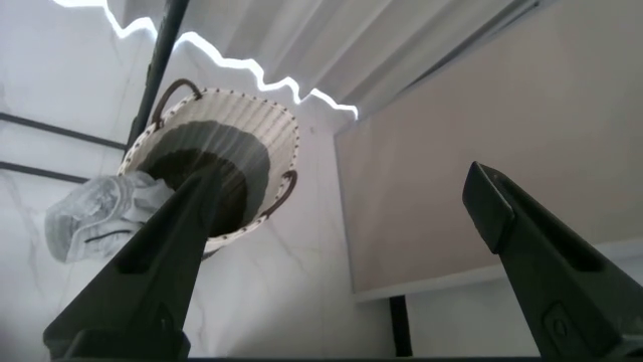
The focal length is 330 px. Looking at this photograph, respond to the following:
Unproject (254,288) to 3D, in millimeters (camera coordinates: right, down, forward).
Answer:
(-228, 378, 1147)

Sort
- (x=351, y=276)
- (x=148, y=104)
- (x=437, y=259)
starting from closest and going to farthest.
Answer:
(x=148, y=104) < (x=437, y=259) < (x=351, y=276)

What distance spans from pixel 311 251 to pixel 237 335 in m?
0.431

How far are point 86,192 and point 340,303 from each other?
1042mm

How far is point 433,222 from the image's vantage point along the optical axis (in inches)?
46.01

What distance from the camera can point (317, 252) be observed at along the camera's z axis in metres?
1.359

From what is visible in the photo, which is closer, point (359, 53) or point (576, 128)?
point (576, 128)

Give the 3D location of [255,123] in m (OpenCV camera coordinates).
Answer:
(-0.189, -0.175, 0.967)

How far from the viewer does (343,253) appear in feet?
4.702

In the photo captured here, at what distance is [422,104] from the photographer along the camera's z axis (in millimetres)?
1340

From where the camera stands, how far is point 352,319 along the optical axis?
1329mm

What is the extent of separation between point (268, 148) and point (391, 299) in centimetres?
92.6

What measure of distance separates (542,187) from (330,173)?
0.881 meters

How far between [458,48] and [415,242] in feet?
2.879

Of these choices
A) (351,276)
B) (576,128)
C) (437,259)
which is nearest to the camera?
(576,128)

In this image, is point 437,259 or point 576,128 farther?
point 437,259

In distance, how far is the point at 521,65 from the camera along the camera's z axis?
3.501 feet

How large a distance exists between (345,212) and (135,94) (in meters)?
0.979

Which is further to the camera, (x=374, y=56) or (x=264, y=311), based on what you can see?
(x=374, y=56)

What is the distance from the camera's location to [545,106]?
0.985m

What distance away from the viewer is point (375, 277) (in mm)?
1305

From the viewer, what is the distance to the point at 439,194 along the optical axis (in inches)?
46.43

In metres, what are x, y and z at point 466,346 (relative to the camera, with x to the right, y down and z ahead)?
(0.531, 0.591, 1.148)
